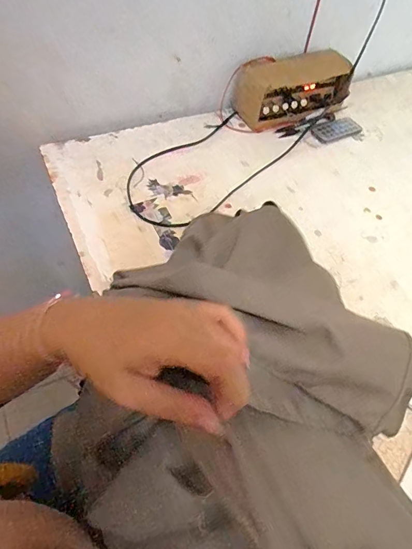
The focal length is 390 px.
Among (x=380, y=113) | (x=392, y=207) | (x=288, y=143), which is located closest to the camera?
(x=392, y=207)

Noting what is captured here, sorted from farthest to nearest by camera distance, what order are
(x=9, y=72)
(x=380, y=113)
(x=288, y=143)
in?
(x=380, y=113) → (x=288, y=143) → (x=9, y=72)

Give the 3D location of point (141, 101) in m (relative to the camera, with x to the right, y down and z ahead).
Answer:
(-0.100, -0.268, 0.608)

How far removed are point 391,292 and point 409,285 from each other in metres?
0.027

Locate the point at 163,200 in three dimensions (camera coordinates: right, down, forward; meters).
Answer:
(-0.057, -0.100, 0.536)

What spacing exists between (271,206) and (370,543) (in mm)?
318

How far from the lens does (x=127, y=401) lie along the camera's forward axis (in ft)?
0.765

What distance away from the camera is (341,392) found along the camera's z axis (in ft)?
0.953

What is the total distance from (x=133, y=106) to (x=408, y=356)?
52.1cm

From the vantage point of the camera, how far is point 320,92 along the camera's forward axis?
0.650 metres

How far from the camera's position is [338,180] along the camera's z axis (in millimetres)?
581

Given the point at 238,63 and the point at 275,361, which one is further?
the point at 238,63

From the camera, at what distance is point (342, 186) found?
574 millimetres

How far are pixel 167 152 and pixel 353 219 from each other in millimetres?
286

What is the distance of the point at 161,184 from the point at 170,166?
0.037m

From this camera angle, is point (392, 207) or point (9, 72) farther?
point (392, 207)

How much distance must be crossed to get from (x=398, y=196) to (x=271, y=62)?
28.5 cm

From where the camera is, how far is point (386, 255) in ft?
1.657

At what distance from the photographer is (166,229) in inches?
19.97

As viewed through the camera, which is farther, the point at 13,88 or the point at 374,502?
the point at 13,88

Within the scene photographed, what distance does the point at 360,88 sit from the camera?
28.61 inches

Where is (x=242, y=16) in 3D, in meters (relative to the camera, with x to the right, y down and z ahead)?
(0.054, -0.378, 0.578)

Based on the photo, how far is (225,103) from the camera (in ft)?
2.135
